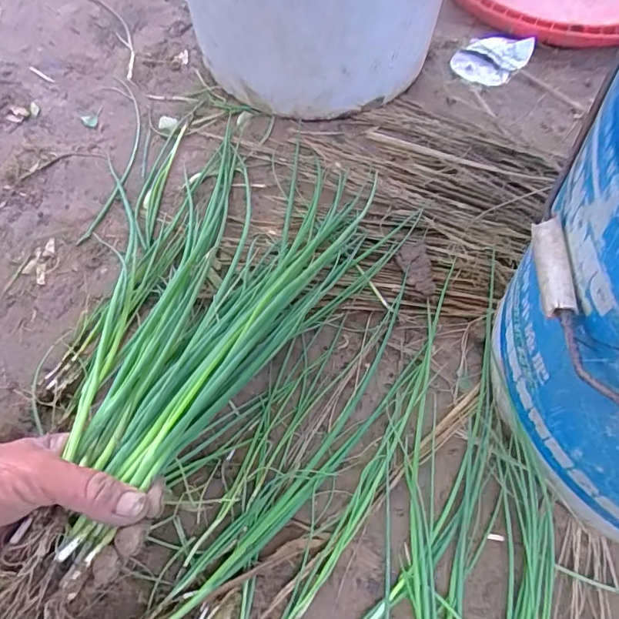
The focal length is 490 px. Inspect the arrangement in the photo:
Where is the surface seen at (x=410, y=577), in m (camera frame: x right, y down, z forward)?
(0.066, 0.174, 0.319)

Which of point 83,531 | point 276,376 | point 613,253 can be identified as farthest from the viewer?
point 276,376

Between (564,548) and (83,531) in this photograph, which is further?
(564,548)

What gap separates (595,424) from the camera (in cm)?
23.6

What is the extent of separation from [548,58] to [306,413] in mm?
488

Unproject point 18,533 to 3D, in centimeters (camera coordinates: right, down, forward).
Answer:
(-15.0, 11.6, 25.4)

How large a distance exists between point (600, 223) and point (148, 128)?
45.7cm

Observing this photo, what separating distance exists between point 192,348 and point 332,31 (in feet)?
0.993

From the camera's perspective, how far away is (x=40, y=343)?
405mm

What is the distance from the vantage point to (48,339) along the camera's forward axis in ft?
1.336

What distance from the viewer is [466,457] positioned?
1.190 ft

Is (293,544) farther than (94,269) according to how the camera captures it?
No

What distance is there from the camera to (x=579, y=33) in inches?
21.20

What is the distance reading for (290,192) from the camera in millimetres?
473

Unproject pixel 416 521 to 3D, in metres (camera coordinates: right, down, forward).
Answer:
(0.073, 0.143, 0.332)

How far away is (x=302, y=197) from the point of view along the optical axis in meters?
0.467

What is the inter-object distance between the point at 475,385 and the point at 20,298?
0.392 meters

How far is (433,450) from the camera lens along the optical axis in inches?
14.40

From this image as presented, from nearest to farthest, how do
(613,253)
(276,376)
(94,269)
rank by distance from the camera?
(613,253)
(276,376)
(94,269)

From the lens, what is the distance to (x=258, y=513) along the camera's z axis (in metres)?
0.340

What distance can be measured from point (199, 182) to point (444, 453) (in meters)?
0.331

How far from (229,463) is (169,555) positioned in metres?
0.072
